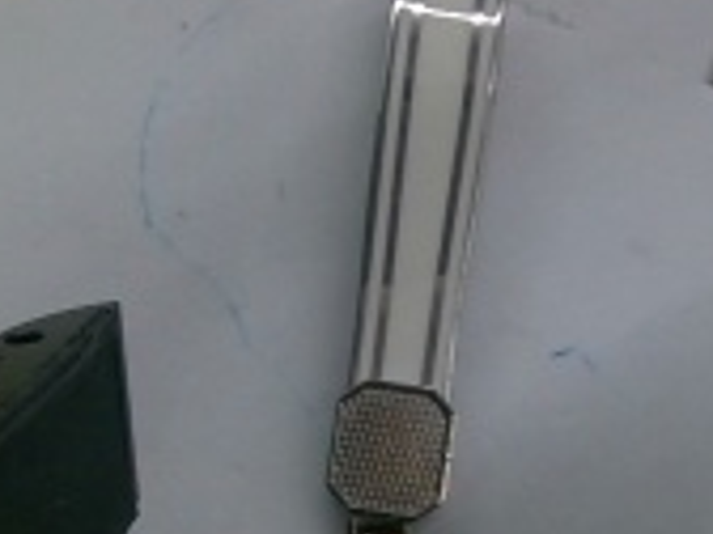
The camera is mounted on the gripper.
Which is farther from the spot the photo was taken from, the surface at (x=477, y=125) or the surface at (x=630, y=31)? Tell me briefly. Answer: My answer is the surface at (x=630, y=31).
The key fob at (x=430, y=252) or the surface at (x=587, y=103), farther from camera? Tell me briefly. Answer: The more distant is the surface at (x=587, y=103).
What distance separates the surface at (x=256, y=256) from the camera? (Unit: inches) Tell me briefly. Answer: The camera is 5.7 inches from the surface at (x=256, y=256).
How far is the surface at (x=99, y=2) from where the picture was taken? (Unit: inches) Tell me briefly. Answer: Its depth is about 6.4 inches.
please estimate depth for the surface at (x=710, y=27)
(Unit: inches) Tell me briefly. Answer: Close to 6.3 inches.
Tell me the distance from the camera to the surface at (x=468, y=523). (Unit: inches) Tell me briefly. Answer: Approximately 5.1 inches.
